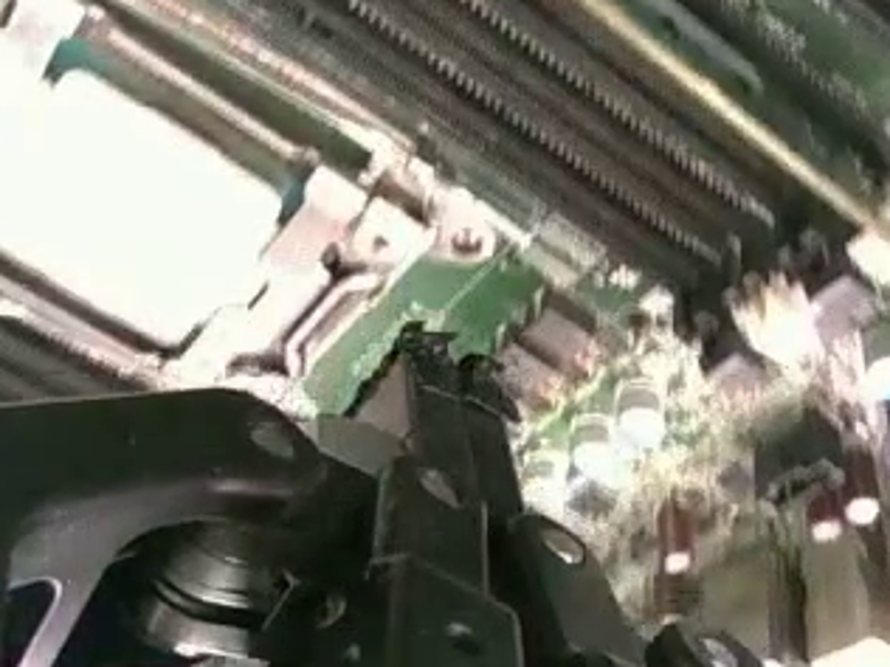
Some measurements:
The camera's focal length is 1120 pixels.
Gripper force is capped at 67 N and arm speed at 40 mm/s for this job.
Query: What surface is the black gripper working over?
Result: It is over a green computer circuit board crowded with electronic parts.
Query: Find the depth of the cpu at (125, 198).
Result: Approx. 17.8cm
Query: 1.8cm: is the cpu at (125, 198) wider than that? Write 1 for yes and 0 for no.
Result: 1
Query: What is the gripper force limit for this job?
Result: The gripper force limit is 67 N.
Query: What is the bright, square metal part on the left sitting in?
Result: A metal-framed socket
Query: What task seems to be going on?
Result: The gripper seems to be working on the parts around a processor socket on a computer board.
